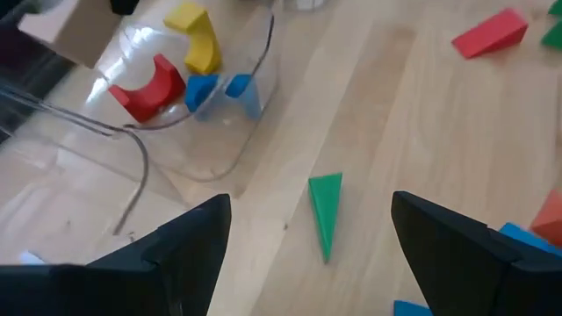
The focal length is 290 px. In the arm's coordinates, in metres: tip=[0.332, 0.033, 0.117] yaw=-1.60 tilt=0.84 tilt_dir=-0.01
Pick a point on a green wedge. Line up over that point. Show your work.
Green wedge: at (324, 215)
Where the gripper would land: (301, 262)
Gap right in the image ≈ 0.017 m
Gap up in the image ≈ 0.028 m
Image right, in the arm's axes = (cos(yaw), sin(yaw)) = (cos(-1.60), sin(-1.60)) = (-0.029, -1.000)
Image up, in the arm's axes = (-sin(yaw), cos(yaw)) = (1.000, -0.029)
Move = gap right × image right + gap up × image up = 0.017 × (-0.029, -1.000) + 0.028 × (1.000, -0.029) = (0.028, -0.018) m
Target = tip + move = (0.332, 0.033) + (0.028, -0.018) = (0.360, 0.015) m
Distance to move = √(0.028² + (-0.018)²) = 0.033 m
Lined up before moving (within 0.02 m)? 0.033 ≥ 0.02, so no
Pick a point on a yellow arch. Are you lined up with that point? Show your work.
Yellow arch: at (198, 44)
Where the gripper would land: (301, 262)
Gap right in the image ≈ -0.097 m
Gap up in the image ≈ 0.202 m
Image right, in the arm's axes = (cos(yaw), sin(yaw)) = (cos(-1.60), sin(-1.60)) = (-0.029, -1.000)
Image up, in the arm's axes = (-sin(yaw), cos(yaw)) = (1.000, -0.029)
Move = gap right × image right + gap up × image up = -0.097 × (-0.029, -1.000) + 0.202 × (1.000, -0.029) = (0.205, 0.091) m
Target = tip + move = (0.332, 0.033) + (0.205, 0.091) = (0.537, 0.124) m
Distance to move = √(0.205² + 0.091²) = 0.224 m
Lined up (within 0.02 m)? 0.224 ≥ 0.02, so no
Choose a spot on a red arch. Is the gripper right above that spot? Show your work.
Red arch: at (144, 88)
Where the gripper would land: (301, 262)
Gap right in the image ≈ -0.152 m
Gap up in the image ≈ 0.164 m
Image right, in the arm's axes = (cos(yaw), sin(yaw)) = (cos(-1.60), sin(-1.60)) = (-0.029, -1.000)
Image up, in the arm's axes = (-sin(yaw), cos(yaw)) = (1.000, -0.029)
Move = gap right × image right + gap up × image up = -0.152 × (-0.029, -1.000) + 0.164 × (1.000, -0.029) = (0.168, 0.147) m
Target = tip + move = (0.332, 0.033) + (0.168, 0.147) = (0.500, 0.180) m
Distance to move = √(0.168² + 0.147²) = 0.223 m
Lined up (within 0.02 m)? 0.223 ≥ 0.02, so no
